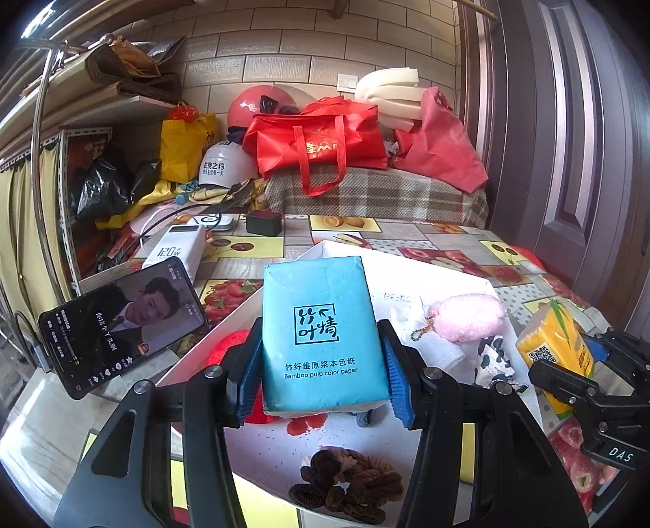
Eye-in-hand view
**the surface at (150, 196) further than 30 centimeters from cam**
Yes

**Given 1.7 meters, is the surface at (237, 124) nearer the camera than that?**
Yes

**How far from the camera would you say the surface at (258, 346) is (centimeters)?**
It's about 9.5 centimeters away.

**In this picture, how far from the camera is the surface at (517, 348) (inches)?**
That's 4.6 inches.

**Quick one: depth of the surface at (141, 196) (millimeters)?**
That's 666 millimeters.

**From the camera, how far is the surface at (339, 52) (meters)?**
Somewhere near 0.767 meters.

